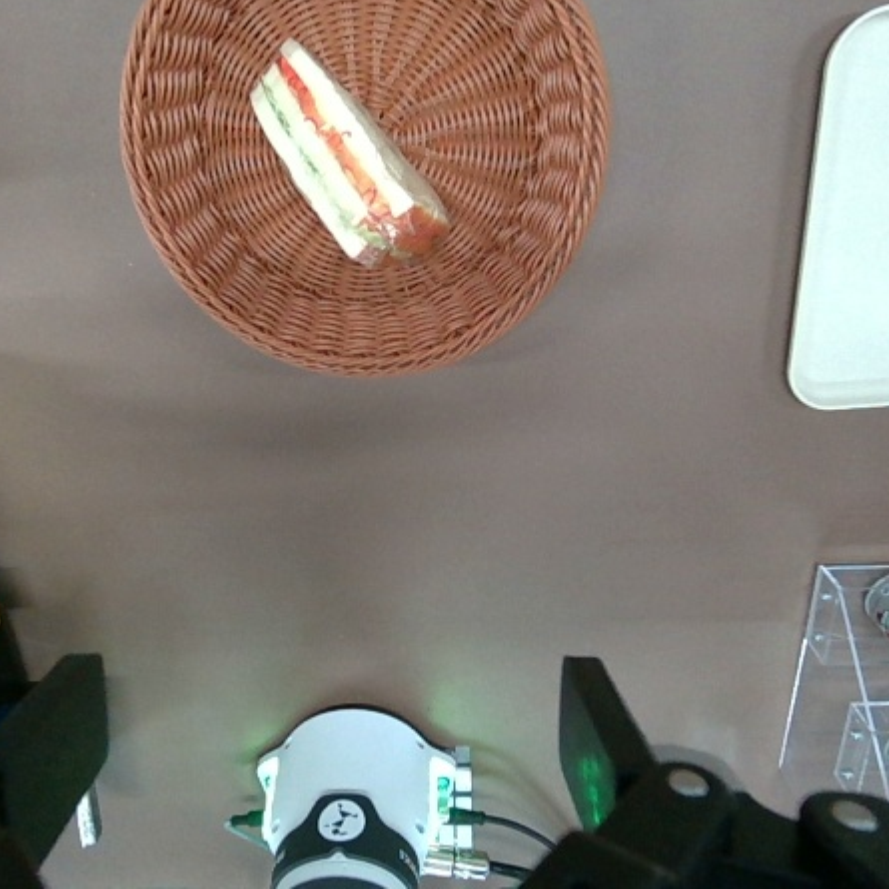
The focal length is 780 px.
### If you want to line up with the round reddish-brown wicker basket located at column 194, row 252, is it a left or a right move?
Left.

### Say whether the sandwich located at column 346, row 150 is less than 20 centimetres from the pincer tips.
Nope

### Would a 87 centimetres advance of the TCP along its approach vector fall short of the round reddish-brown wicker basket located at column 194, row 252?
Nope

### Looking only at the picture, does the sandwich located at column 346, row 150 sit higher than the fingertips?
Yep.

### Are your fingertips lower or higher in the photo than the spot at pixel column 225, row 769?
Higher.

